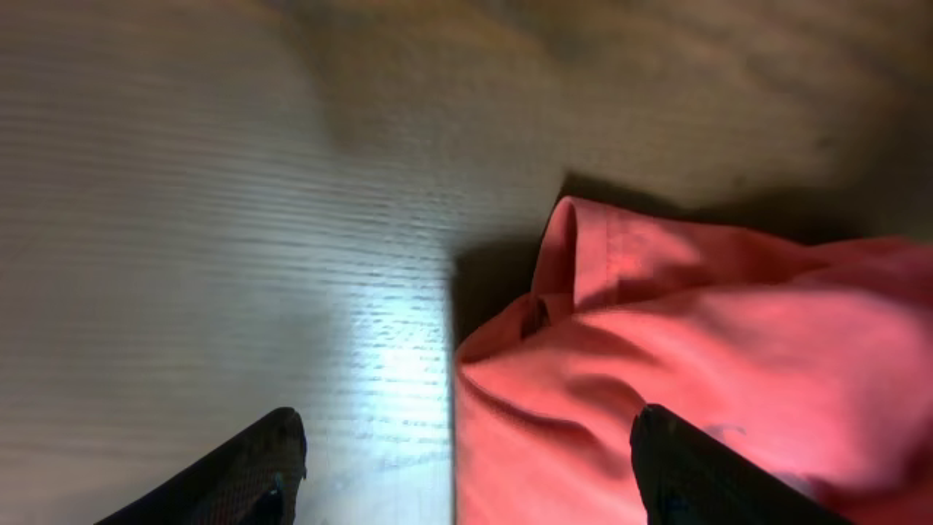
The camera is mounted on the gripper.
the red cloth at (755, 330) distance (gripper tips) ... 123mm
